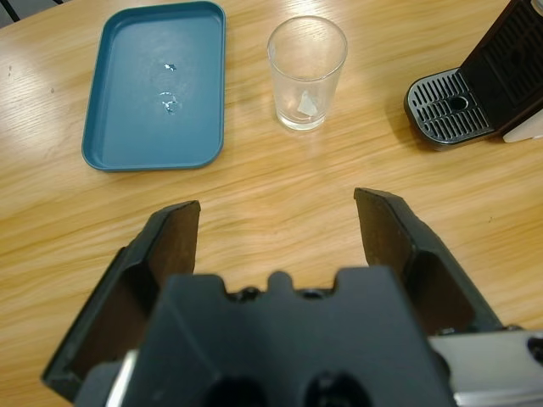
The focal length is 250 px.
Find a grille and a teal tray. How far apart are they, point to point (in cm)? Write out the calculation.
Grille: pixel (445, 114), depth: about 26.7 cm
Teal tray: pixel (157, 85), depth: about 32.0 cm
Difference in the image plane: about 33.8 cm
Depth difference = 32.0 - 26.7 = 5.3 cm
Total distance = sqrt(difference in the image plane^2 + depth difference^2) = sqrt(33.8^2 + 5.3^2) = 34.2 cm
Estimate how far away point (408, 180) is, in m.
0.281
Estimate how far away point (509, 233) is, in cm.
26.3
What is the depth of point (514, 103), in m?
0.229
